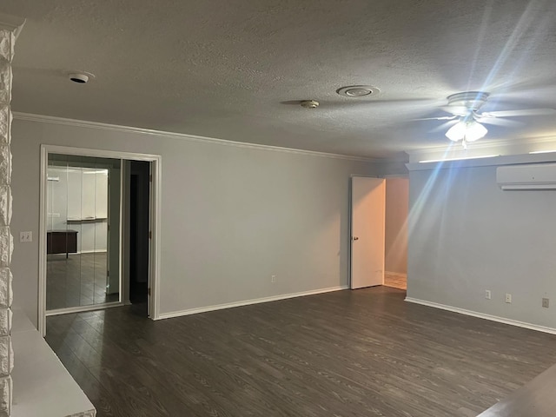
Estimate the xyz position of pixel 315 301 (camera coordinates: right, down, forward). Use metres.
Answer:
(0.58, 1.42, 6.23)

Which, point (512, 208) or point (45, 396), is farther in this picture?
point (512, 208)

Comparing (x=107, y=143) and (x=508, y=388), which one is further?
(x=107, y=143)

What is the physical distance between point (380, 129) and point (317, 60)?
7.46 feet

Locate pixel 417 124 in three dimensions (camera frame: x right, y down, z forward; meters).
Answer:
(1.47, -0.88, 4.29)

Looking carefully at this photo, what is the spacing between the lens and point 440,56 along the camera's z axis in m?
2.37

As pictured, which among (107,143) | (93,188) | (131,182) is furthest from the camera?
(131,182)

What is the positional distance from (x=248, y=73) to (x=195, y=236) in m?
3.07

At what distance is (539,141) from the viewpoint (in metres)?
5.01

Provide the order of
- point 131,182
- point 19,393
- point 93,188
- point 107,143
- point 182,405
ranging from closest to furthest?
1. point 19,393
2. point 182,405
3. point 107,143
4. point 93,188
5. point 131,182

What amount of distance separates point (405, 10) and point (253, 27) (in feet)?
2.37

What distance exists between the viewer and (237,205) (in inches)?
228

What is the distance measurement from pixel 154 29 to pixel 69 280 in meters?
4.51

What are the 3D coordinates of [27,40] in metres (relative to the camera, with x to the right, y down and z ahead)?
(-1.38, -0.93, 2.24)

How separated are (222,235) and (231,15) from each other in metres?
4.00

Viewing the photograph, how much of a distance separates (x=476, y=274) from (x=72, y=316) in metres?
5.38

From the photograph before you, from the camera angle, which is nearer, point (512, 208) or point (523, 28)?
point (523, 28)

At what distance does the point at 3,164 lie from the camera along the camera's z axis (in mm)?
1896

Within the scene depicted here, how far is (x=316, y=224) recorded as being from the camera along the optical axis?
6762 mm

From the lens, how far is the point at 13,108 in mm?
3873

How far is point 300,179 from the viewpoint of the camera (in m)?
6.51

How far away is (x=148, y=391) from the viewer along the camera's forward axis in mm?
3137

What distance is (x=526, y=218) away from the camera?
5.08m
